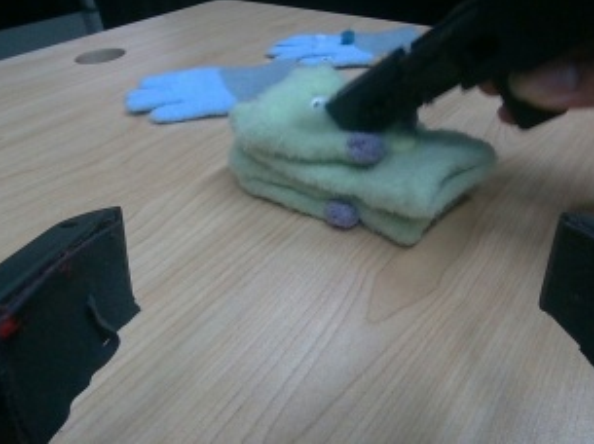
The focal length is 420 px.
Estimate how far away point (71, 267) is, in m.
0.070
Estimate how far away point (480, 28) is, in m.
0.128
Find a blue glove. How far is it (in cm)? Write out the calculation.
Position in the image: (351, 49)
Edge pixels: (267, 54), (401, 45)
Size in pixels = √((401 − 267)² + (54 − 45)²) = 134 px
Actual size ≈ 12.0 cm
Distance from the camera = focal length × actual size ÷ size in pixels = 420 × 12.0 ÷ 134 = 37.6 cm
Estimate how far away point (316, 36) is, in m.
0.409
